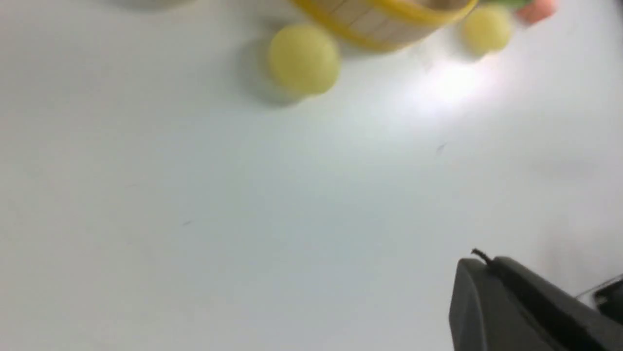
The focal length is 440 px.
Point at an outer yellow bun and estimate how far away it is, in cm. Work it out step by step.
Pixel: (303, 51)
Opposite edges: (268, 59), (340, 59)
Size in the image = 340 - 268 = 72 px
True size ≈ 5.4 cm
Distance from the camera = focal length · true size / size in the image = 440 · 5.4 / 72 = 33.0 cm
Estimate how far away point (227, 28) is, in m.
0.323
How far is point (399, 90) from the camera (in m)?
0.413
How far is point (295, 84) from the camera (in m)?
0.314
